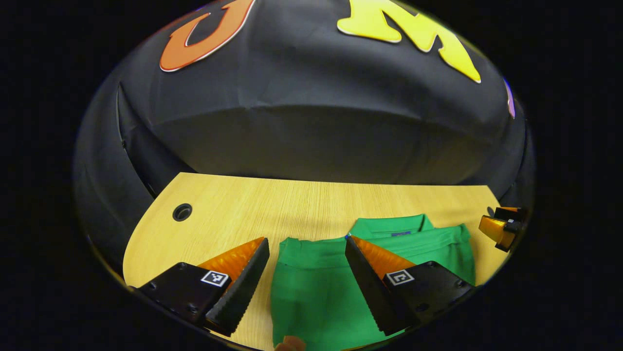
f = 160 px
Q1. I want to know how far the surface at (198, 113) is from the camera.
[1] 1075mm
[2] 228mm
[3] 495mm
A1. 2

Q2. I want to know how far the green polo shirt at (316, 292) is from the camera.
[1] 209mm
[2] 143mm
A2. 2

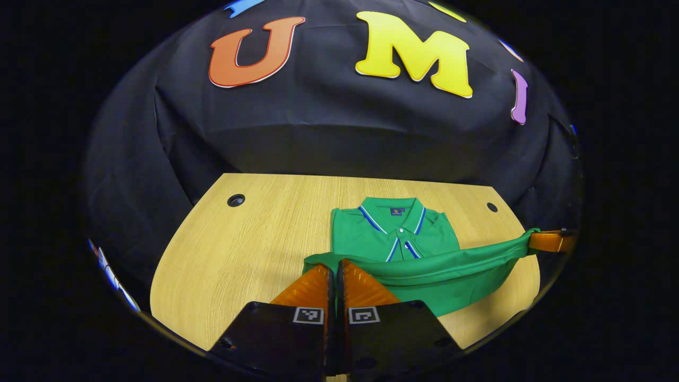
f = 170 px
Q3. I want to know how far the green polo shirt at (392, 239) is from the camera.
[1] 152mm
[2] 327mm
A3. 2

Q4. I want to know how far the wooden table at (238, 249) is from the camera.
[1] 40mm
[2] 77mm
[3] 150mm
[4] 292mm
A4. 4

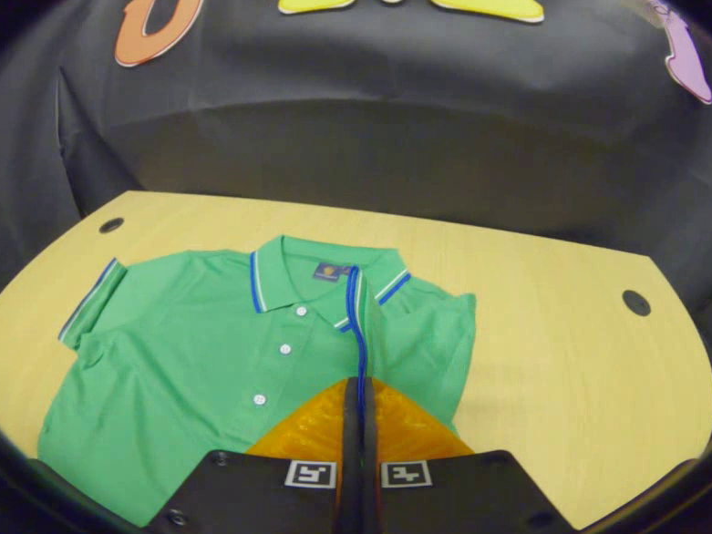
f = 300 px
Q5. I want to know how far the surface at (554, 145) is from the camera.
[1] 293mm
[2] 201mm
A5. 1

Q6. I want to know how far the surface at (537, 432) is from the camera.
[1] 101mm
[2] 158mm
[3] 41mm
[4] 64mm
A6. 2

